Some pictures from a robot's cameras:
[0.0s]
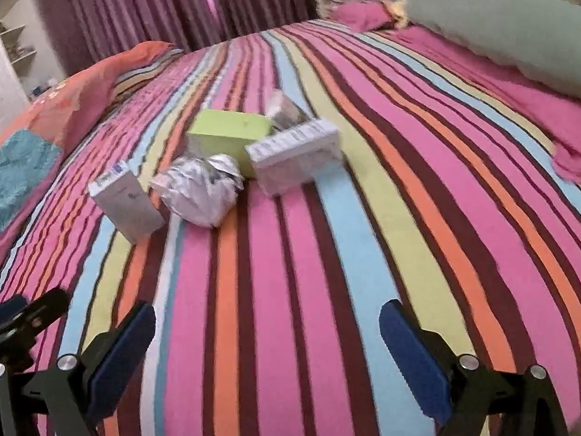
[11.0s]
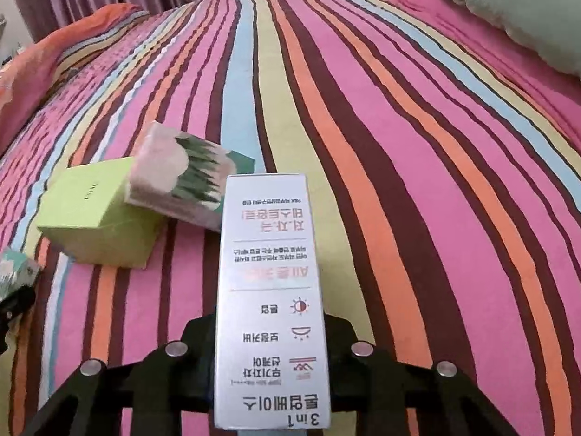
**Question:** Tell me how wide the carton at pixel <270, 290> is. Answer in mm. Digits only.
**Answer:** 31

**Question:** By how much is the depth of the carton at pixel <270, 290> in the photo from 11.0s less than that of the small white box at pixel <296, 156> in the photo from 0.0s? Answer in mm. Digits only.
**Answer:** 166

